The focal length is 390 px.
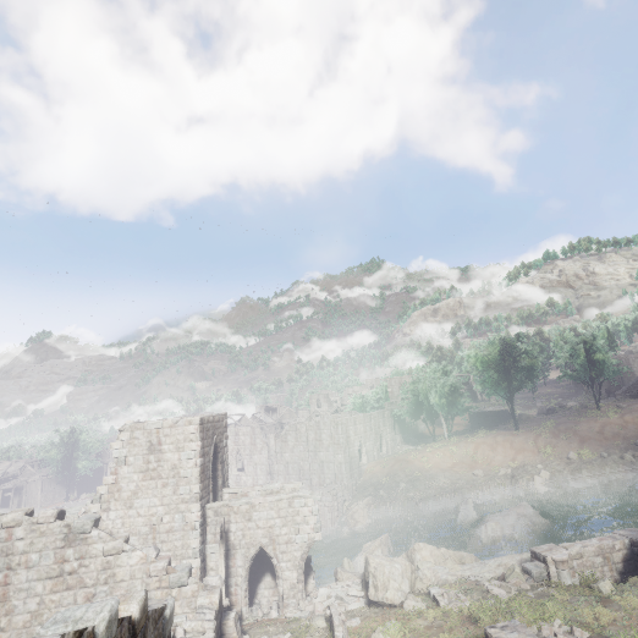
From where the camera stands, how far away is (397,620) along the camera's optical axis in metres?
17.2

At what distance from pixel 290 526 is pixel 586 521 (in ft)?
87.1

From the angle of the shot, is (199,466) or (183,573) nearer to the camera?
(183,573)

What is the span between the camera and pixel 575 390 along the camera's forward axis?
77.0m

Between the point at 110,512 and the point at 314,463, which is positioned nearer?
the point at 110,512

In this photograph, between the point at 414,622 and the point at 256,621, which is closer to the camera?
the point at 414,622

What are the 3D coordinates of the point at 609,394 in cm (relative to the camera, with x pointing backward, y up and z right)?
(-5764, -1153, 4418)

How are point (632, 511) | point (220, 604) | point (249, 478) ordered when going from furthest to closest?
point (249, 478) > point (632, 511) > point (220, 604)

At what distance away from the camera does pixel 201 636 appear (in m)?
12.1

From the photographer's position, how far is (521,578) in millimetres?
18152

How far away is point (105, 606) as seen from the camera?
17.8ft

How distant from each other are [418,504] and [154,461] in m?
29.6

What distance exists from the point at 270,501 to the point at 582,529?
25.8 m

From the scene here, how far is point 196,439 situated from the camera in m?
21.6

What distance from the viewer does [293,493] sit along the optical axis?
22.0 meters

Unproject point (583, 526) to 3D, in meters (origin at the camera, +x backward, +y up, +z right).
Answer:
(-31.60, -16.83, 21.55)

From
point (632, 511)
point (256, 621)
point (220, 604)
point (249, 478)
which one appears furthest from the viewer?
point (249, 478)

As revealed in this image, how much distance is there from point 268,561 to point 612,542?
723 inches

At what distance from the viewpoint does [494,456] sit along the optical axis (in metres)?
46.7

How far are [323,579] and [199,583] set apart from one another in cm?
1706

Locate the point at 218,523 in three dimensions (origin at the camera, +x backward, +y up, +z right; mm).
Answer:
(-20182, -10027, -4845)

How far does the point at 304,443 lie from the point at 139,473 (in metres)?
29.9

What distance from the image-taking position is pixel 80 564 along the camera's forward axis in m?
16.0
